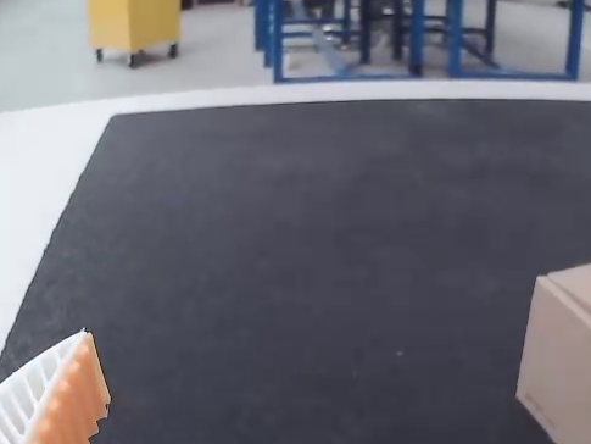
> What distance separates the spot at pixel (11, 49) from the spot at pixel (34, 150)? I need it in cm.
544.6 cm
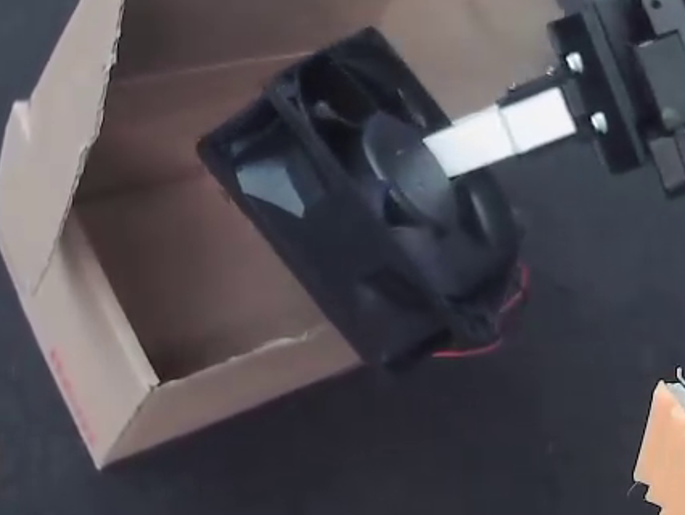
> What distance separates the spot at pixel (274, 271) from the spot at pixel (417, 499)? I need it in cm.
13.4 cm
